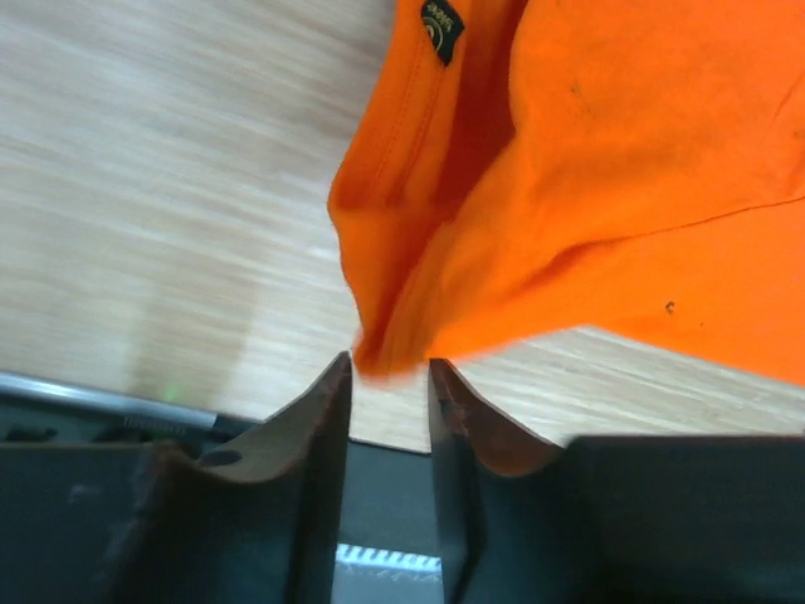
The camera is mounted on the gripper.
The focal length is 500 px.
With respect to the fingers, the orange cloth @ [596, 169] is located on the right.
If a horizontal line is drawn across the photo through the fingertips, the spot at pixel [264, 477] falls below it.
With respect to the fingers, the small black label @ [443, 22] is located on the right.
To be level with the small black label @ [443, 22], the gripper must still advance 11.0 centimeters.
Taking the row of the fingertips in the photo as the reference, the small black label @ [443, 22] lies above it.
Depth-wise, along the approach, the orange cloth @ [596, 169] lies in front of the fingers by 10.0 centimeters.
